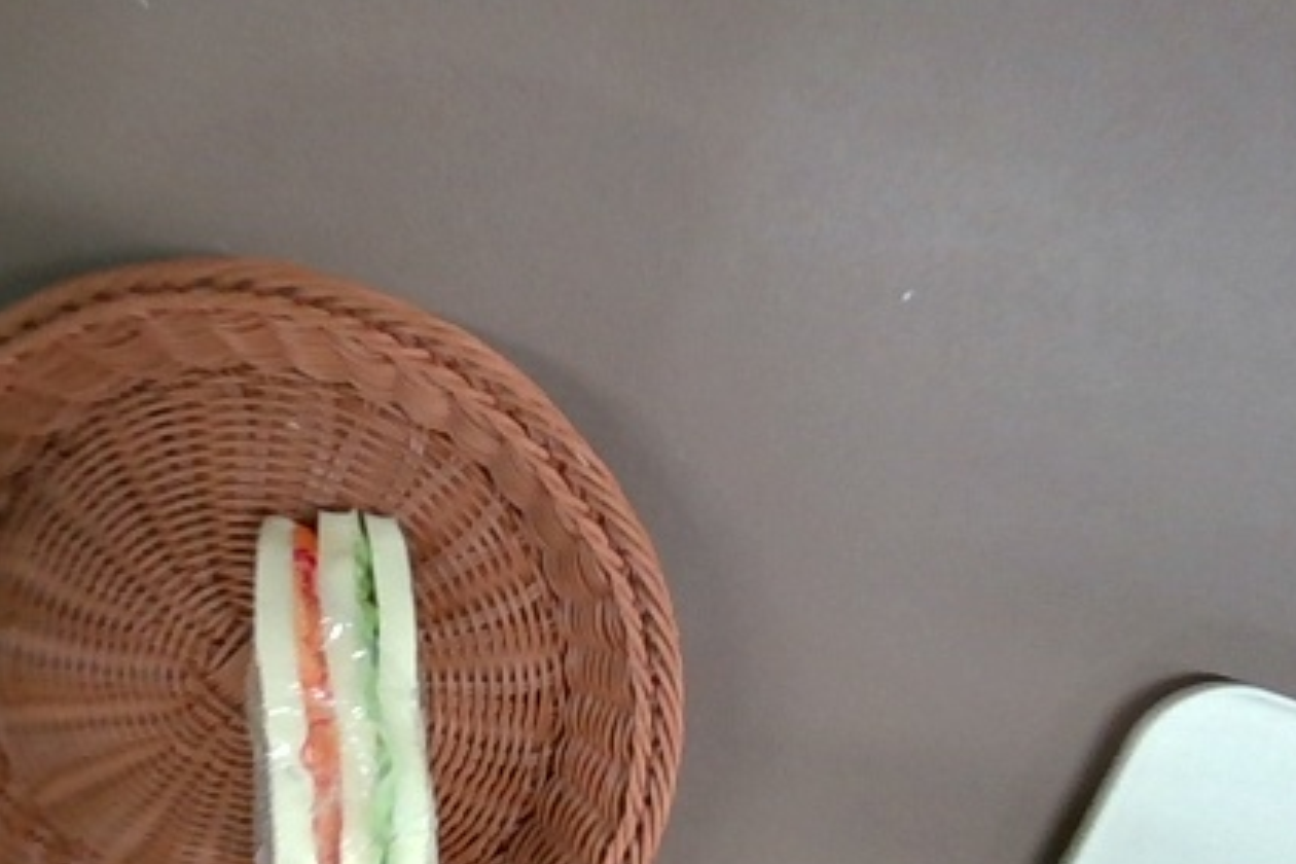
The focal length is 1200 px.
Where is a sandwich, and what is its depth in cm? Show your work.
Location: (344, 751)
Edge pixels: (261, 760), (424, 747)
Span in the image = sqrt((424 - 261)**2 + (760 - 747)**2) = 164 px
Physical span ~ 4.9 cm
Distance = focal length * physical span / span in the image = 1200 * 4.9 / 164 = 35.9 cm
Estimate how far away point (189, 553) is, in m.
0.420
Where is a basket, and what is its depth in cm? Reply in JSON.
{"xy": [29, 606], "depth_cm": 43.2}
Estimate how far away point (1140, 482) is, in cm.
41.1
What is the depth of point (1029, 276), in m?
0.393
